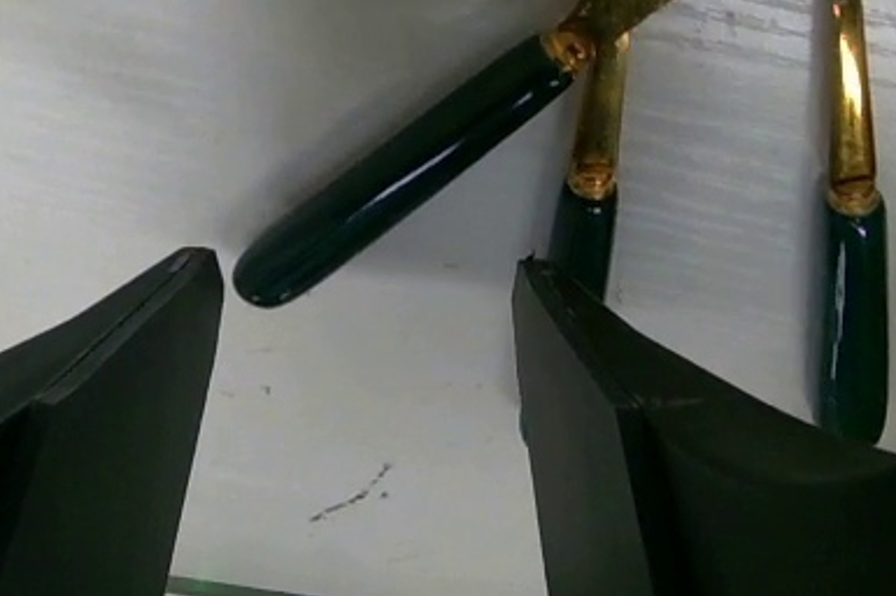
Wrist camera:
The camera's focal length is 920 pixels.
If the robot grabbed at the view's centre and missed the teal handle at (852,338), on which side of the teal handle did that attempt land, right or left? left
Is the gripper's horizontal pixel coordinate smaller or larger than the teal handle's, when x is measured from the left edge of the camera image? smaller
